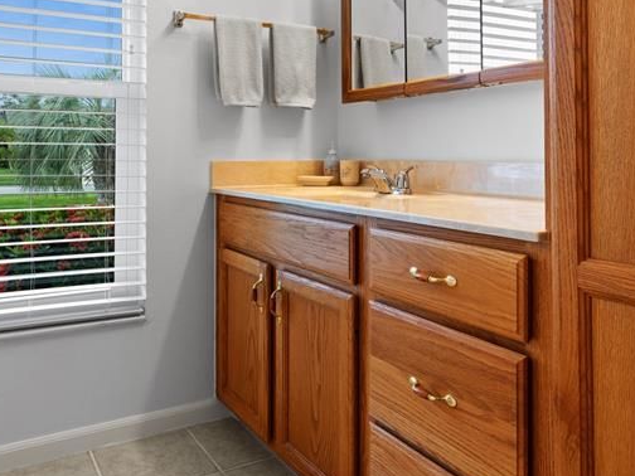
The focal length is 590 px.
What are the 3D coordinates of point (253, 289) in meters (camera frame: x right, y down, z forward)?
(-0.21, 0.16, 1.91)

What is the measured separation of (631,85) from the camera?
873mm

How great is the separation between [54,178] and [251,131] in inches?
30.1

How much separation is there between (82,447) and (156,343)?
1.42 ft

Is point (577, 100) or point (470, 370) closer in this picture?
point (577, 100)

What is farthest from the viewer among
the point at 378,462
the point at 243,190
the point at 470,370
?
the point at 243,190

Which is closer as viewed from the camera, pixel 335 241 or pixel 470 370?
pixel 470 370

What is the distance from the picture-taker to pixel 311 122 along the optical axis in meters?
2.46

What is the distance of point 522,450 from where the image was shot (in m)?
1.06

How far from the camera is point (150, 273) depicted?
2127 millimetres

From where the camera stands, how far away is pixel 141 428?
2.14 metres

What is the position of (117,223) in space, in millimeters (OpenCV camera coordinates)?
(-727, -54, 2072)

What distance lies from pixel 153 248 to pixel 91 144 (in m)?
0.43

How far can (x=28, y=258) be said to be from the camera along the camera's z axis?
1.93 m

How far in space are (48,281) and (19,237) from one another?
0.19 m

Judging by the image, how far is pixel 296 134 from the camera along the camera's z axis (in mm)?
2430

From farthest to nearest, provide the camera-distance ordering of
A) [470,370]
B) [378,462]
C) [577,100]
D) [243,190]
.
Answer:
[243,190]
[378,462]
[470,370]
[577,100]

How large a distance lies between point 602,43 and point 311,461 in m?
1.26

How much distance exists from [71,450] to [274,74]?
1545 mm

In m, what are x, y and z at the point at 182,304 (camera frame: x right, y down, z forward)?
(-0.52, 0.25, 2.20)

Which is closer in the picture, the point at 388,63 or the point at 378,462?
the point at 378,462

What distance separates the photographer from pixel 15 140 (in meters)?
1.87

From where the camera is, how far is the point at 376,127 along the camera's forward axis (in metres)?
2.34
